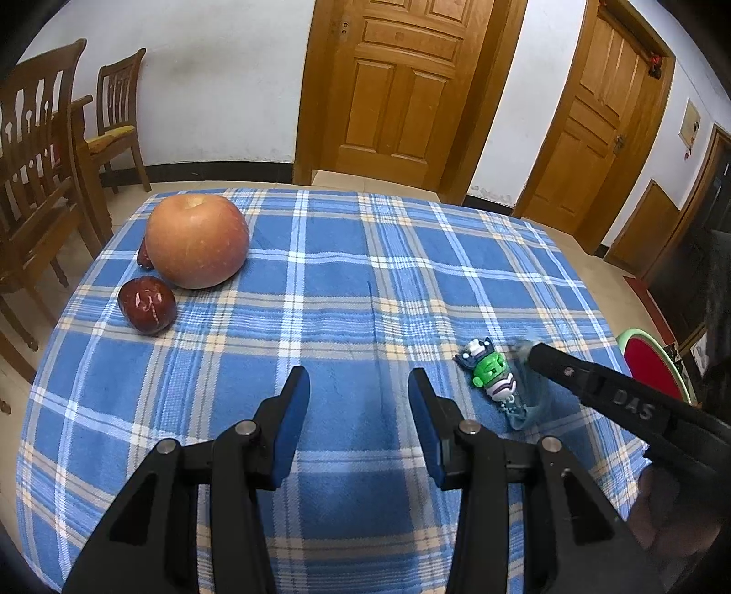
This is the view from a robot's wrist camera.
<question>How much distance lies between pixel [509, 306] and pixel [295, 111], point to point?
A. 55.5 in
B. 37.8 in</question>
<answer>A.</answer>
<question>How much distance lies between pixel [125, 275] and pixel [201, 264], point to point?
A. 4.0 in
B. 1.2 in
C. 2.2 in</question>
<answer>A.</answer>
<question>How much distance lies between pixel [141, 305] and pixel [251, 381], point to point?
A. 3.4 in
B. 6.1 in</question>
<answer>A.</answer>
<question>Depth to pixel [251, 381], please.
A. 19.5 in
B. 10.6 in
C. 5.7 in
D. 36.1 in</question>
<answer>C.</answer>
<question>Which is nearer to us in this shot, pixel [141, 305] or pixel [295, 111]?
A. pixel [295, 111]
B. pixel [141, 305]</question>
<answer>B.</answer>
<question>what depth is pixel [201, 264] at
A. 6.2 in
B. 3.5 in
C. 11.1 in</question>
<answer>A.</answer>
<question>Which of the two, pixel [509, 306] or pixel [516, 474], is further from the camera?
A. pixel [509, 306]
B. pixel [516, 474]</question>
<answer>A.</answer>
